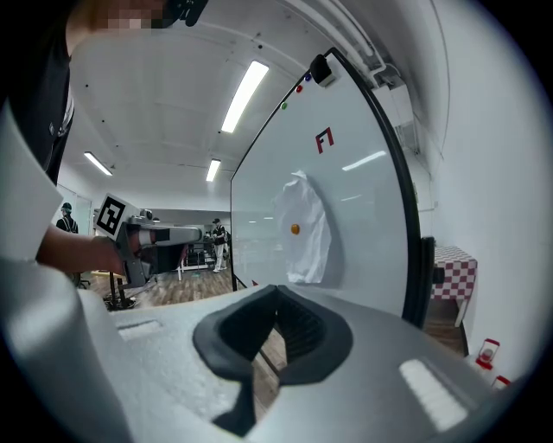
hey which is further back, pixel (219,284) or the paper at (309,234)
Pixel (219,284)
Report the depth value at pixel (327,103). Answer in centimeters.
26.8 cm
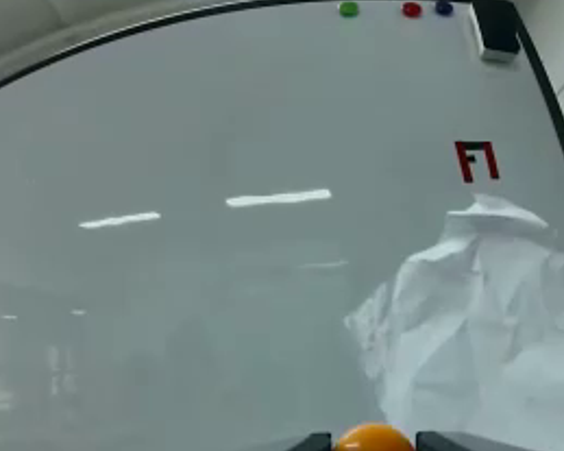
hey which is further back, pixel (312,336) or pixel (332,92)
Pixel (332,92)
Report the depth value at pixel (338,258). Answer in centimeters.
34.3 cm
